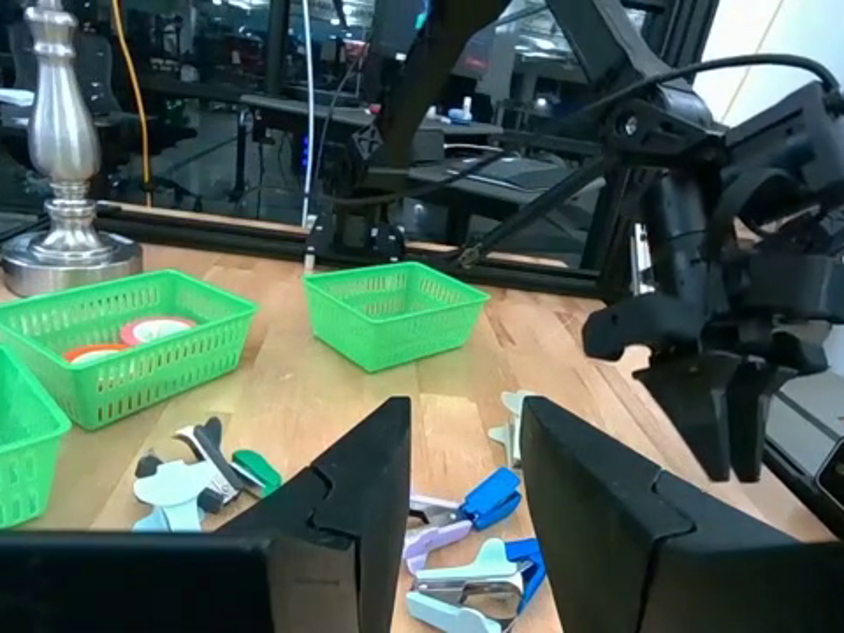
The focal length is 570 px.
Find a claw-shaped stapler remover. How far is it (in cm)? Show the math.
Pixel: (447, 586)
Endpoints: (414, 585), (523, 585)
Apparent span = 523 - 414 = 109 px
Actual span ~ 5.5 cm
Depth = focal length * actual span / apparent span = 570 * 5.5 / 109 = 28.8 cm
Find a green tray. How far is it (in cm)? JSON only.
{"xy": [102, 389], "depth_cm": 36.7}
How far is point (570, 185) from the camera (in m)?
0.732
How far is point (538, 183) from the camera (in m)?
1.214
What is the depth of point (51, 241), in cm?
56.4
